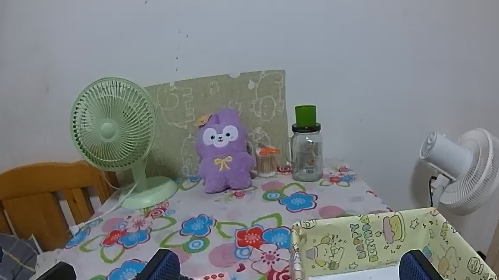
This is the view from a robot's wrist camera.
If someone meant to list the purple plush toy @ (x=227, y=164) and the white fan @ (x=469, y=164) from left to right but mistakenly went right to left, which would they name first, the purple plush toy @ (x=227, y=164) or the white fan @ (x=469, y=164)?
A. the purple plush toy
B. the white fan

B.

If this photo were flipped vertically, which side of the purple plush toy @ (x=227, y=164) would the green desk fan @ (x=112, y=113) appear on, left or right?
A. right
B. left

B.

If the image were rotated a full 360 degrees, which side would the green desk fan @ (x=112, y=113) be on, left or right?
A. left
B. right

A.

